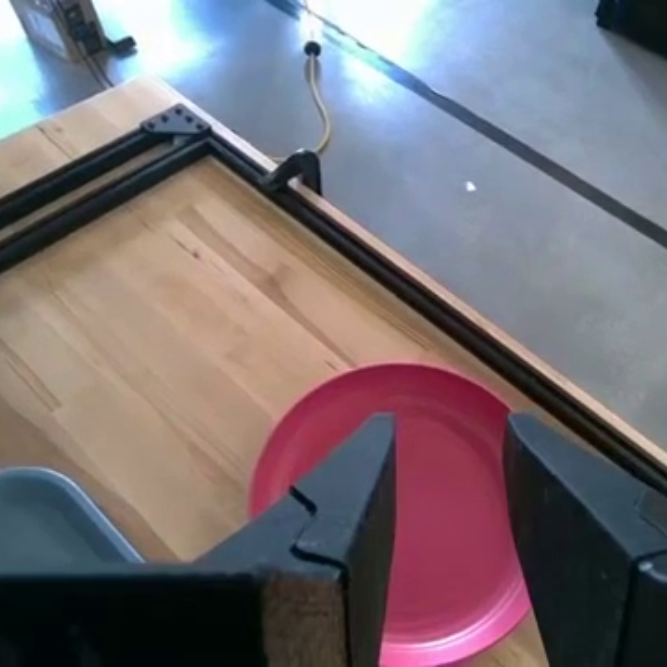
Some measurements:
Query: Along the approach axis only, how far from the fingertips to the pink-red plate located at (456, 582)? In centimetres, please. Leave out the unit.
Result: 28.4
